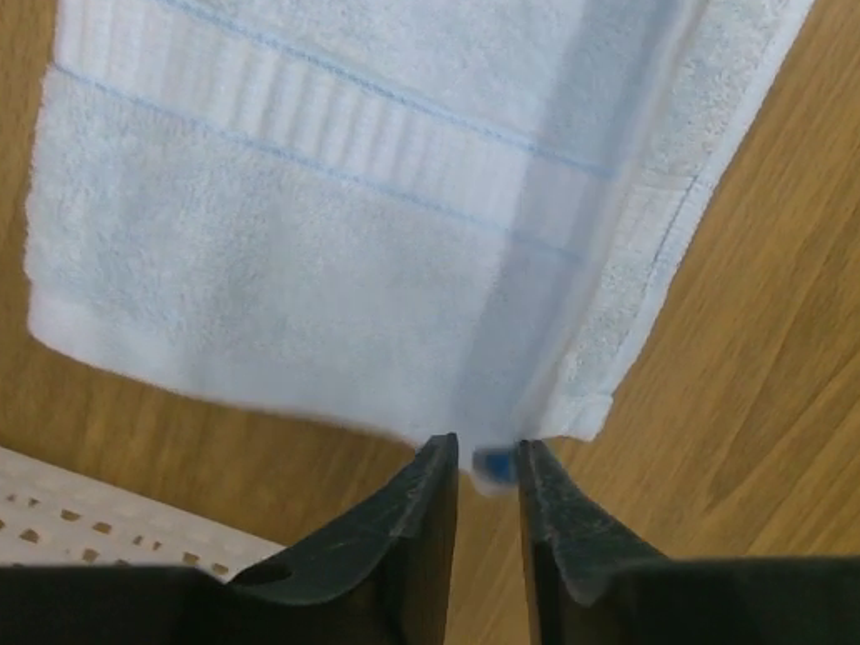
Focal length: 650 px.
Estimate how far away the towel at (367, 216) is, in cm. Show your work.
True size ≈ 17.6 cm
Opposite edges: (27, 216), (700, 216)
Size in pixels = 700 - 27 = 673 px
Depth = focal length · true size / size in pixels = 650 · 17.6 / 673 = 17.0 cm
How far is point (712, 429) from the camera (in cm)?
20.7
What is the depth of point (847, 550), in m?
0.233
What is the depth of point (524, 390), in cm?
19.1
